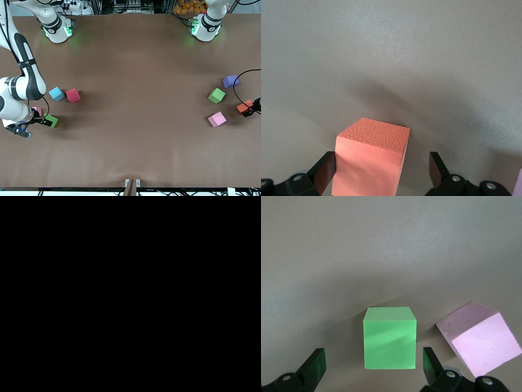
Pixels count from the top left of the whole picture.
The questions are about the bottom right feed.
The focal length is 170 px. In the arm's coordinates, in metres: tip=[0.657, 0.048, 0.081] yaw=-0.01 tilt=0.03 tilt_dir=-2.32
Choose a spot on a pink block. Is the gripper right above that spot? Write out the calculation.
Pink block: at (479, 340)
Going straight down, the gripper lands at: (376, 339)
Gap right in the image ~ 0.119 m
Gap up in the image ~ -0.005 m
Image right, in the arm's axes = (cos(yaw), sin(yaw)) = (cos(-0.01), sin(-0.01)) = (1.000, -0.010)
Image up, in the arm's axes = (-sin(yaw), cos(yaw)) = (0.010, 1.000)
Move = gap right * image right + gap up * image up = 0.119 * (1.000, -0.010) + (-0.005) * (0.010, 1.000) = (0.119, -0.006) m
Target = tip + move = (0.657, 0.048) + (0.119, -0.006) = (0.776, 0.042) m
Length of the move = sqrt(0.119**2 + (-0.006)**2) = 0.119 m
Lined up (within 0.02 m)? 0.119 >= 0.02, so no
